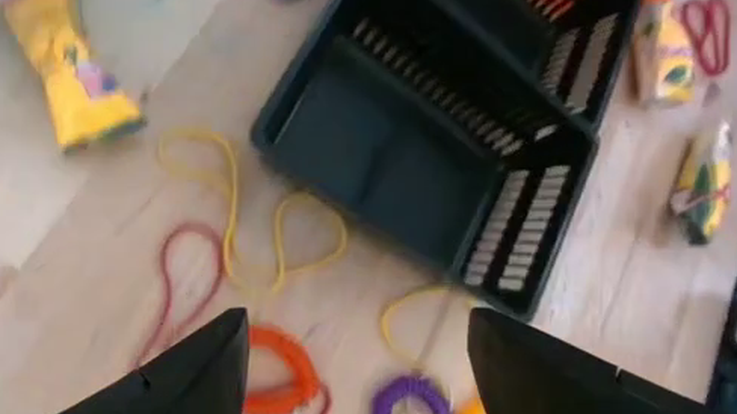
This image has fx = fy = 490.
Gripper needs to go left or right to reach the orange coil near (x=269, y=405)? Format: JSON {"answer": "left"}
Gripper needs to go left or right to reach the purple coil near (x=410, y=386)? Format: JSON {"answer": "right"}
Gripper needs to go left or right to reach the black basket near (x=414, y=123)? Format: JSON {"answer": "right"}
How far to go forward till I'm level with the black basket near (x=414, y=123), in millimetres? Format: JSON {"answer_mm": 183}
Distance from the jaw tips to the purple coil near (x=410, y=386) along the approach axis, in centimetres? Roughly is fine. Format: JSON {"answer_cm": 11}
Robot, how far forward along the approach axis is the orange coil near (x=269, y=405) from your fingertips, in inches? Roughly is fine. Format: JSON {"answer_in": 4}
